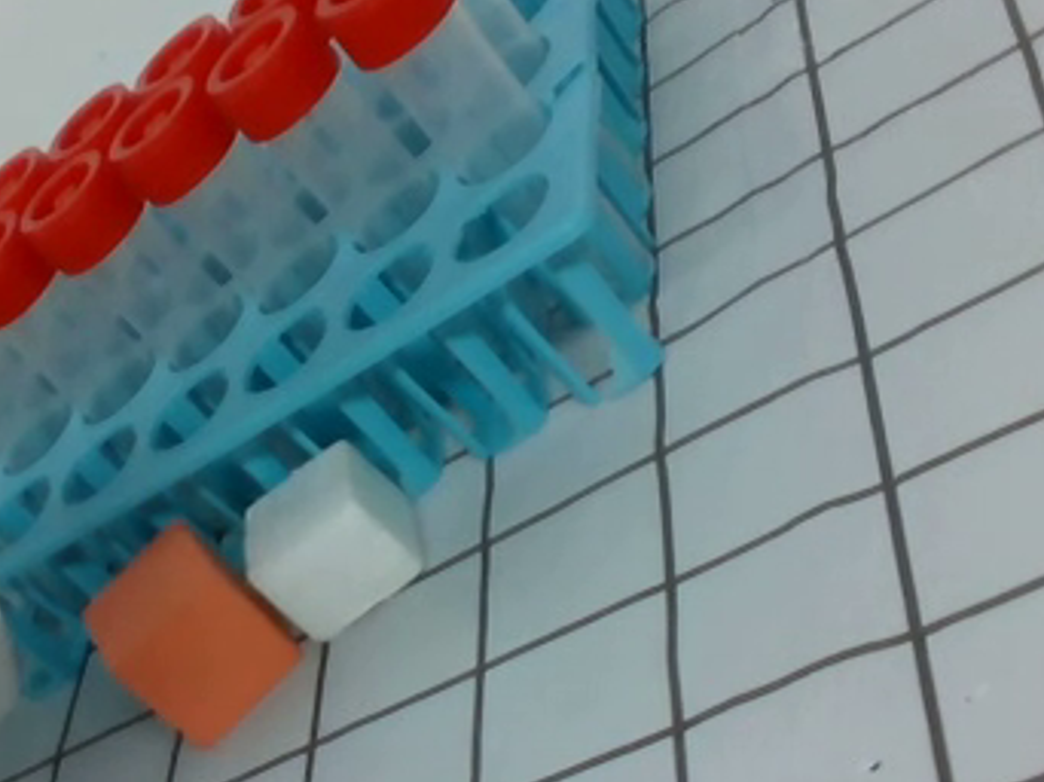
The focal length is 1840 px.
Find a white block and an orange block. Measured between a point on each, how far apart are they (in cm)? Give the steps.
White block: at (331, 542), depth ≈ 42.5 cm
Orange block: at (187, 636), depth ≈ 43.3 cm
Offset across the image ≈ 4.0 cm
Depth offset = 43.3 - 42.5 = 0.8 cm
Distance = √(offset across the image² + depth offset²) = √(4.0² + 0.8²) = 4.1 cm
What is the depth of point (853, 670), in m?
0.330
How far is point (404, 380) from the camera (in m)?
0.432
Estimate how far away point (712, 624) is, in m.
0.360
